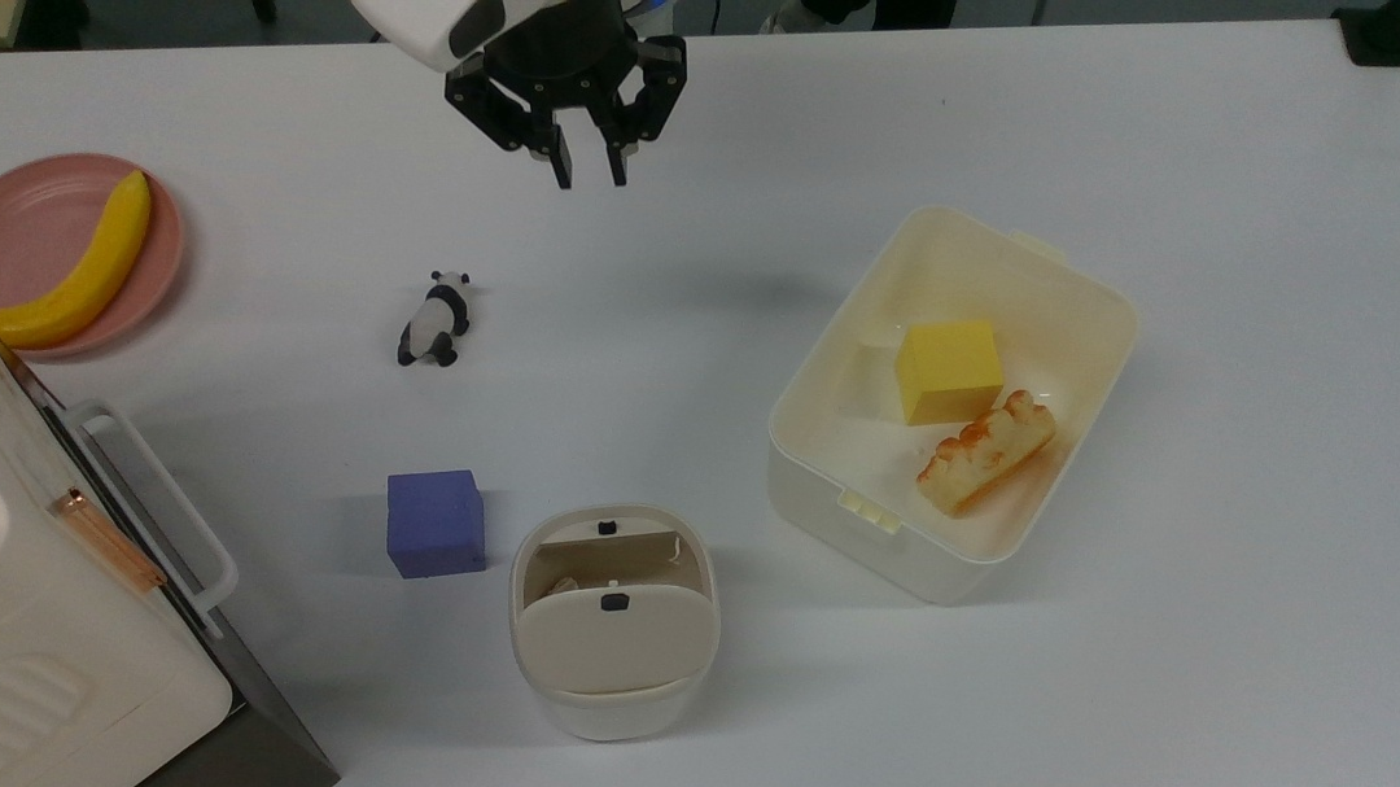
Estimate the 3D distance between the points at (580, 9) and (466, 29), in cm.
6.7
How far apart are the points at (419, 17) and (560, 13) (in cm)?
7.5
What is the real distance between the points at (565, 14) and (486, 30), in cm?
4.8
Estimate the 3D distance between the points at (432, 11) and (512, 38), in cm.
6.4
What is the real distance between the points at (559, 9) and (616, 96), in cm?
11.1
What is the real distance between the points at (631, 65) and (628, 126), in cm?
5.5
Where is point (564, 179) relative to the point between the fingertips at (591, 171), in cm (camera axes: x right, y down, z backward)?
-1.6, 0.7, 1.0
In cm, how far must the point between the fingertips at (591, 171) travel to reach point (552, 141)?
4.3
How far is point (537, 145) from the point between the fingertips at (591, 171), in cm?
5.2
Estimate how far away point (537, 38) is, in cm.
56.7
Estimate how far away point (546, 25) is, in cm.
56.0
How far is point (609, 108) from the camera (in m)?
0.649
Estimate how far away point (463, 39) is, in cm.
52.1
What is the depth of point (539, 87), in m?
0.625
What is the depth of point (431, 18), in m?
0.510
